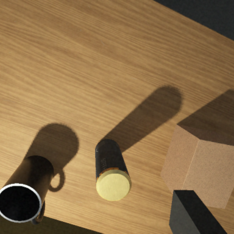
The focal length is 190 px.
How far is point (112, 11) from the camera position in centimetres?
33.9

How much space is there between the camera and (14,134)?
1.211ft

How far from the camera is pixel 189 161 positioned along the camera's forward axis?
1.106 feet

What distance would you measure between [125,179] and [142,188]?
0.606 feet

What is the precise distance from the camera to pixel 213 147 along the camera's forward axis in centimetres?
33.0

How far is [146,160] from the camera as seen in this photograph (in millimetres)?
421

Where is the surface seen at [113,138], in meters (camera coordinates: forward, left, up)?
(0.398, 0.008, -0.045)

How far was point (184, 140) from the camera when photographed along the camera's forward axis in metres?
0.363

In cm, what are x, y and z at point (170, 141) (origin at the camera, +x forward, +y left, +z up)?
(41.5, -11.6, -5.2)

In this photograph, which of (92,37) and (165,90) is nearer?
(92,37)

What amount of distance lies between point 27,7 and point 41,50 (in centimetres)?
7.5

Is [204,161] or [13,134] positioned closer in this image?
[204,161]

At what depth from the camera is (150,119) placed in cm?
39.9

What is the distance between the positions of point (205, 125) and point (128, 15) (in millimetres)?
274

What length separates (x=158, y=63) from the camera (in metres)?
0.372

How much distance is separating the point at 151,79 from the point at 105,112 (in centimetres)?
11.3
